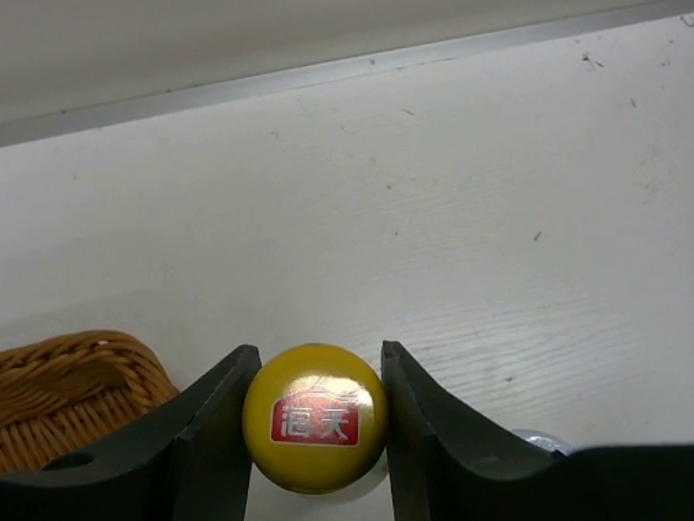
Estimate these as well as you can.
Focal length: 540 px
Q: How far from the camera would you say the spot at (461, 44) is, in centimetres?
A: 38.8
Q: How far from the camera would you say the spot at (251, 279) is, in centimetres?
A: 32.7
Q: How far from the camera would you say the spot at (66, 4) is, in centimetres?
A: 31.2
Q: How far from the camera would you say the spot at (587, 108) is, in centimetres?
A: 36.9
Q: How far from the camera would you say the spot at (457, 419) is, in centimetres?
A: 8.9
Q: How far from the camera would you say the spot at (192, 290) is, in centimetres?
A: 32.5
